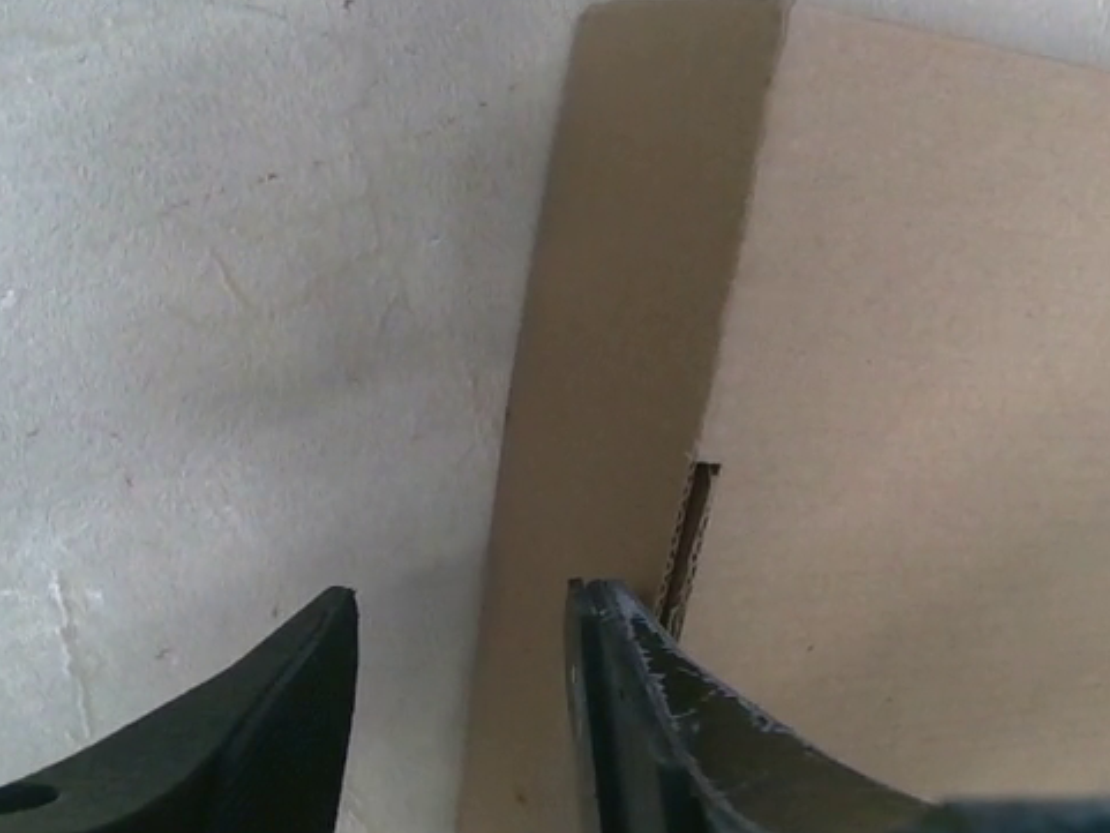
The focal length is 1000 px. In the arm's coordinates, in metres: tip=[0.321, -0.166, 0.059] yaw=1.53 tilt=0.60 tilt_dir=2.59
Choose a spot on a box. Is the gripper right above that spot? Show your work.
Box: pixel (1000, 400)
Spot straight below the gripper: (406, 482)
Offset right in the image ≈ 0.075 m
Offset up in the image ≈ 0.029 m
Image right, in the arm's axes = (cos(yaw), sin(yaw)) = (cos(1.53), sin(1.53)) = (0.041, 0.999)
Image up, in the arm's axes = (-sin(yaw), cos(yaw)) = (-0.999, 0.041)
Move = offset right × image right + offset up × image up = 0.075 × (0.041, 0.999) + 0.029 × (-0.999, 0.041) = (-0.026, 0.076) m
Target = tip + move = (0.321, -0.166) + (-0.026, 0.076) = (0.295, -0.090) m
Length of the move = √((-0.026)² + 0.076²) = 0.080 m
Lined up (within 0.02 m)? 0.080 ≥ 0.02, so no
